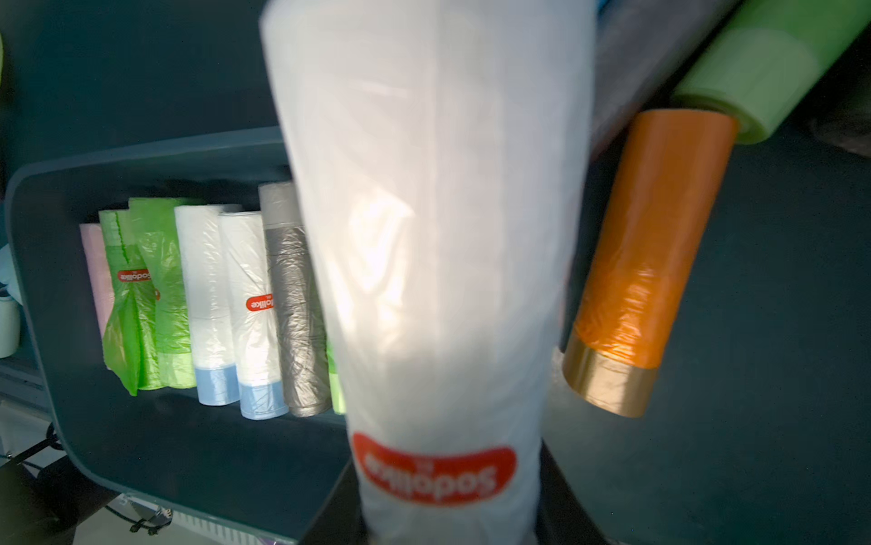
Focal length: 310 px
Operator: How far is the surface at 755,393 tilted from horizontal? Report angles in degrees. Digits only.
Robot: 0
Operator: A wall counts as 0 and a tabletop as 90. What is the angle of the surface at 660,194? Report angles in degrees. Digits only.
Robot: 79
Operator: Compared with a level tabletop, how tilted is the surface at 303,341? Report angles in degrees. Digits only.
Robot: 21
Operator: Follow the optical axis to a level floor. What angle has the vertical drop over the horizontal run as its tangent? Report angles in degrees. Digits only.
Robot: 71
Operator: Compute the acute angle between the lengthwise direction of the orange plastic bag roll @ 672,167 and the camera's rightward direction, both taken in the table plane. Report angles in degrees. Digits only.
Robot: 79
